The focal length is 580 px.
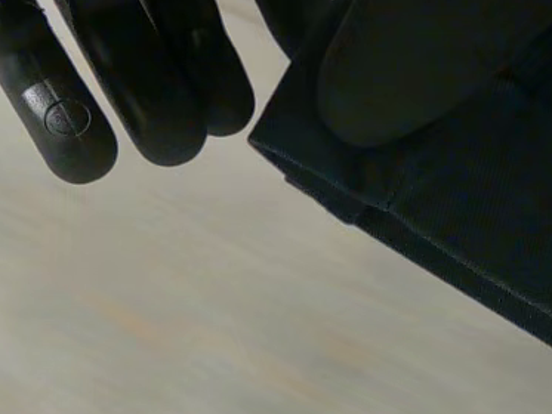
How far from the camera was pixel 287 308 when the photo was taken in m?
0.56

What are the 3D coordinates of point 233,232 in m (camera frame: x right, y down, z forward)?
(-0.043, 0.025, 0.575)

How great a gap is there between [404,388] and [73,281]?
344 millimetres

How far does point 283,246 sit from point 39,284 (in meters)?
0.27

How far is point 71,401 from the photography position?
23.25 inches

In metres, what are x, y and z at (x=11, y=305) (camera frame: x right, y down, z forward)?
(-0.288, 0.107, 0.617)

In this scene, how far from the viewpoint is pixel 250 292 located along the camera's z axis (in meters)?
0.56

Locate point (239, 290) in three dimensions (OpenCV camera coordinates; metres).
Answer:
(-0.037, 0.080, 0.567)

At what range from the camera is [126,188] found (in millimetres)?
604

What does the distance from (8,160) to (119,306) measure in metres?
0.22

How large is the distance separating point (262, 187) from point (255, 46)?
153 millimetres

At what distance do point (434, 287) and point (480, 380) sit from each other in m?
0.08

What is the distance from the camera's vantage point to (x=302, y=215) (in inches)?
22.17

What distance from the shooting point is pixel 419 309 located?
532mm

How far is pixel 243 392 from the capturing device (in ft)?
1.82

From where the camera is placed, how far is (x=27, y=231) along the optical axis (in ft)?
2.04

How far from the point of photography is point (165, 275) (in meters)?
0.58

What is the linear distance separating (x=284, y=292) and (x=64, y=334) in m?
0.24
